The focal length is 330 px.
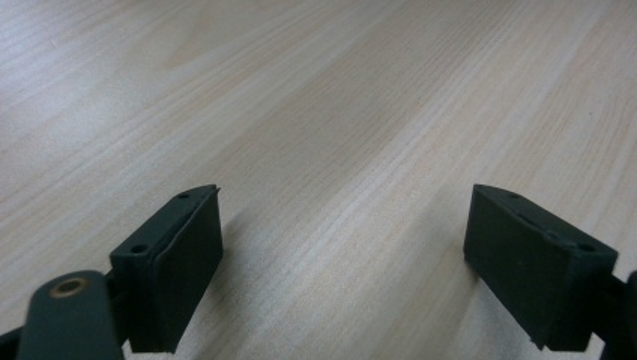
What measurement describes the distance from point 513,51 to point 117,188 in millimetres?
180

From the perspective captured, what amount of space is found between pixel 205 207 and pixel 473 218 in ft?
0.228

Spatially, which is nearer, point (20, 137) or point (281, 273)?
point (281, 273)

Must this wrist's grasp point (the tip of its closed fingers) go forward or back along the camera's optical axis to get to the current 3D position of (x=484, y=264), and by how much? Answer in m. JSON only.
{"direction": "back", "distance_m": 0.030}

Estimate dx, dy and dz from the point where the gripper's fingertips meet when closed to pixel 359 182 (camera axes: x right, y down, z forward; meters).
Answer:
(0.005, -0.007, 0.005)

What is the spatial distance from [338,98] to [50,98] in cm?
12.1

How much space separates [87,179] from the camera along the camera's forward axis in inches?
4.59

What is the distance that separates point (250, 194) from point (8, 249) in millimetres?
78

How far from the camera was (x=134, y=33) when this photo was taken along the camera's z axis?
15.7 centimetres

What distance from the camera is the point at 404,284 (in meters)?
0.101

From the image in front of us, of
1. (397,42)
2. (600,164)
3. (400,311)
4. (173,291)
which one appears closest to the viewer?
(173,291)

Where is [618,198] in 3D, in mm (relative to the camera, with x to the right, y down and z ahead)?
(108, 7, 116)

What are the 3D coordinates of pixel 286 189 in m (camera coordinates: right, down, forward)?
(-0.012, 0.003, 0.116)

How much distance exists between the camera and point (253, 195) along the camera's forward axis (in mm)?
115

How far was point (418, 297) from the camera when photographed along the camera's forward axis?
9.9 centimetres

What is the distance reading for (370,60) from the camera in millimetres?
149

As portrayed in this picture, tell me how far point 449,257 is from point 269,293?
5.8cm

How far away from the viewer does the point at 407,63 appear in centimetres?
14.8

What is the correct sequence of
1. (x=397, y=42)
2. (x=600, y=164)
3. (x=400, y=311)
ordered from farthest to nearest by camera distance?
1. (x=397, y=42)
2. (x=600, y=164)
3. (x=400, y=311)

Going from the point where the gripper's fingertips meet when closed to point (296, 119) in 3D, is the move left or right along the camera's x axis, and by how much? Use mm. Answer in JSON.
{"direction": "left", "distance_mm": 18}

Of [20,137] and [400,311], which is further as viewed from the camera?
[20,137]

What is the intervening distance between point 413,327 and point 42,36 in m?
0.203

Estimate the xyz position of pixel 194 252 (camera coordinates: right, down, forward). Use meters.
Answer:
(-0.028, 0.017, 0.074)

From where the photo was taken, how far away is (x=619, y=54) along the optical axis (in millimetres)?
155

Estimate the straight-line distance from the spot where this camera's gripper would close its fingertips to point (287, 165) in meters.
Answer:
0.026

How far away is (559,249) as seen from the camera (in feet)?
0.200
